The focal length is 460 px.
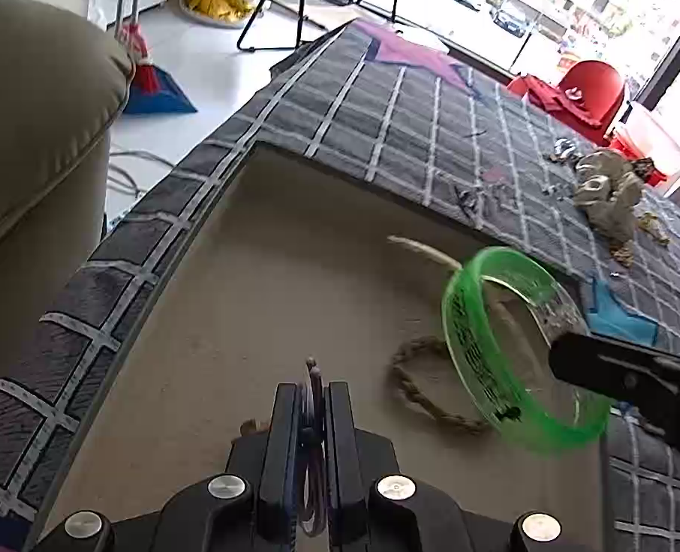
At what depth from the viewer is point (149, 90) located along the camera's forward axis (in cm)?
110.0

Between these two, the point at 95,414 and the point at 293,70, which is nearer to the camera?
the point at 95,414

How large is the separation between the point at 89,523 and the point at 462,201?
317 mm

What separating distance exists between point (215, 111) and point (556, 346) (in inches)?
51.01

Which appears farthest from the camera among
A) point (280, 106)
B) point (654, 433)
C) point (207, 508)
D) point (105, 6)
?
point (105, 6)

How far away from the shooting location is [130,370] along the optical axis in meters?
0.150

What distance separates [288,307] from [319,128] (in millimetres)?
170

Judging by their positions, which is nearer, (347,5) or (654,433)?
(654,433)

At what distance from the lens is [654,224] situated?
0.479 metres

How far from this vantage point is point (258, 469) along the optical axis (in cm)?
8.4

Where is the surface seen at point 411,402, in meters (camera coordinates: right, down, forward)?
(0.032, 0.056, 0.201)

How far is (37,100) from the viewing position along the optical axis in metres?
0.346

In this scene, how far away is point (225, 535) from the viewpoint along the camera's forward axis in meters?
0.067

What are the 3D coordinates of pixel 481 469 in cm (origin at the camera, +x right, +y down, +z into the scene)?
(6.5, 8.8, 19.1)

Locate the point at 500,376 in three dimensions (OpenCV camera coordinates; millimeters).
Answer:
(44, 27, 120)

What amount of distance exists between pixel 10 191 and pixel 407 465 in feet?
1.291

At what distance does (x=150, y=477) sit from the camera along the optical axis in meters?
0.141

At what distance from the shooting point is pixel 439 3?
6.179 ft

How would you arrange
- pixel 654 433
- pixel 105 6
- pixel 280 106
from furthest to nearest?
pixel 105 6, pixel 280 106, pixel 654 433

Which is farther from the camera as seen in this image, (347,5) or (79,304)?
(347,5)

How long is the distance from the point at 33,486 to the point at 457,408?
18.3 cm

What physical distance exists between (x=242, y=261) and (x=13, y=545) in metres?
0.161

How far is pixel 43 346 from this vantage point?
162 mm
